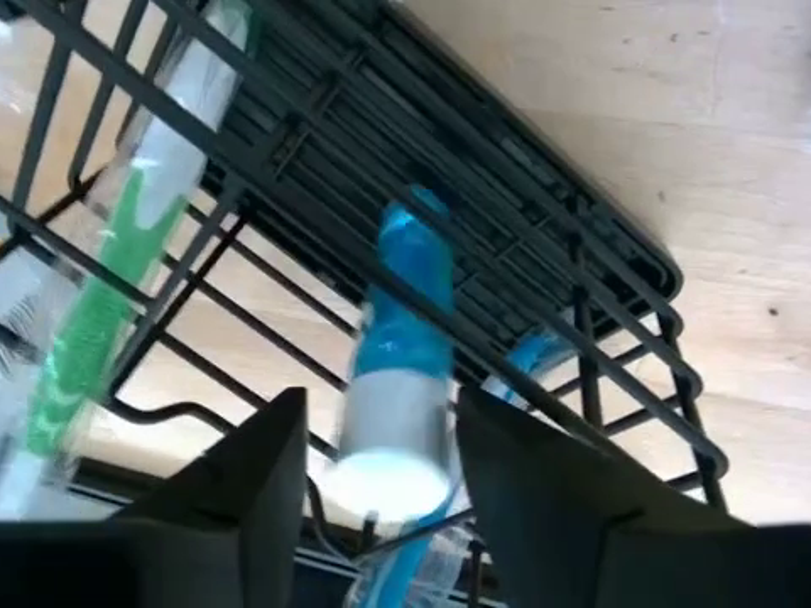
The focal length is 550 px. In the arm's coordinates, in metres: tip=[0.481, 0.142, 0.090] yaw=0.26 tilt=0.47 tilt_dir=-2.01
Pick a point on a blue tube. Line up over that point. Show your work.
Blue tube: at (394, 372)
Going straight down, the gripper lands at: (379, 404)
Gap right in the image ≈ 0.002 m
Gap up in the image ≈ 0.007 m
Image right, in the arm's axes = (cos(yaw), sin(yaw)) = (cos(0.26), sin(0.26)) = (0.966, 0.257)
Image up, in the arm's axes = (-sin(yaw), cos(yaw)) = (-0.257, 0.966)
Move = gap right × image right + gap up × image up = 0.002 × (0.966, 0.257) + 0.007 × (-0.257, 0.966) = (0.000, 0.007) m
New position = tip + move = (0.481, 0.142) + (0.000, 0.007) = (0.481, 0.149) m
Length of the move = √(0.000² + 0.007²) = 0.007 m
Lined up already (within 0.02 m)? 0.007 < 0.02, so yes
